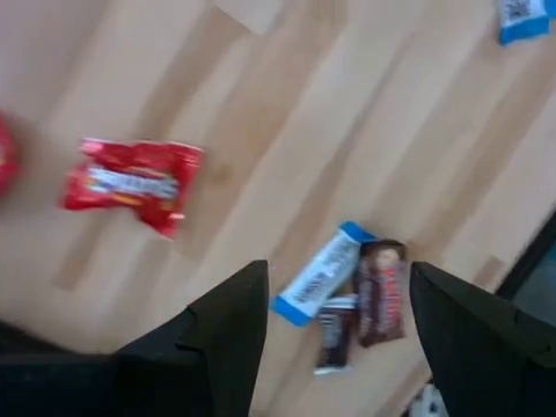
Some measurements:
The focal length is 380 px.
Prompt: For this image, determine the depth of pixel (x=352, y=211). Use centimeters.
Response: I'd say 29.1 cm.

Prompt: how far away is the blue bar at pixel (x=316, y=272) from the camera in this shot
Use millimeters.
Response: Around 292 mm.

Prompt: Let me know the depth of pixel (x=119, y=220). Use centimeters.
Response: It's roughly 28.5 cm from the lens.

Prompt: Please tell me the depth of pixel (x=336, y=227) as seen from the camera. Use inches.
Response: Roughly 11.6 in from the viewpoint.

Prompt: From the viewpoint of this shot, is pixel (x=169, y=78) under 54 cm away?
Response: Yes.

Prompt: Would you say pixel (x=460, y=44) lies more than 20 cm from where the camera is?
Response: Yes.

